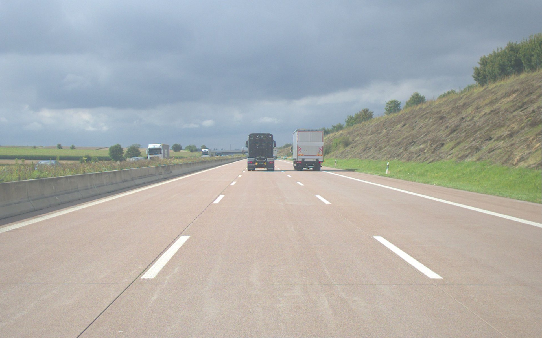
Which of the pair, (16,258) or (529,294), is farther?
(16,258)

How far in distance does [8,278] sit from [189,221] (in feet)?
32.2

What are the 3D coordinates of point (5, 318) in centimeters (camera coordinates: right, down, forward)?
(-243, 140, 893)

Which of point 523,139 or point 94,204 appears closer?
point 94,204

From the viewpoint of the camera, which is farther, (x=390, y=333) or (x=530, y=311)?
(x=530, y=311)

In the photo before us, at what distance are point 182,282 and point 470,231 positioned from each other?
914 cm

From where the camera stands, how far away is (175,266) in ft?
42.8

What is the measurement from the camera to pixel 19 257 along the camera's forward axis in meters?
14.0

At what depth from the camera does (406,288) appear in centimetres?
1101

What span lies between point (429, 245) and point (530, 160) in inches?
1510

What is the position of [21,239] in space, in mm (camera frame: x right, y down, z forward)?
(-4298, 1282, 16806)

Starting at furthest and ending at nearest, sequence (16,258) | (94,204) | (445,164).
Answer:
(445,164) > (94,204) > (16,258)

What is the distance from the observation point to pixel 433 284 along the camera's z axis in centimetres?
1140

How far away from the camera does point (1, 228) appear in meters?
19.1

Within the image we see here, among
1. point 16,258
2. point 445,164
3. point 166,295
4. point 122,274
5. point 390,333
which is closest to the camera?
point 390,333

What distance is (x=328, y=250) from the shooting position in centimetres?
1514

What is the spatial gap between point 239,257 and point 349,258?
1.62 m

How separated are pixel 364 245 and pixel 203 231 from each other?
387 cm

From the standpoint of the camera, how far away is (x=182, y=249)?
15143 mm

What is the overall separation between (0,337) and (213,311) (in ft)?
7.10

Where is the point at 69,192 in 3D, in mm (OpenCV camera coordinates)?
(-6104, 825, 29471)

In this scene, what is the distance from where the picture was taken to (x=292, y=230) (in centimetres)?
1901

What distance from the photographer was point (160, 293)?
10492 mm
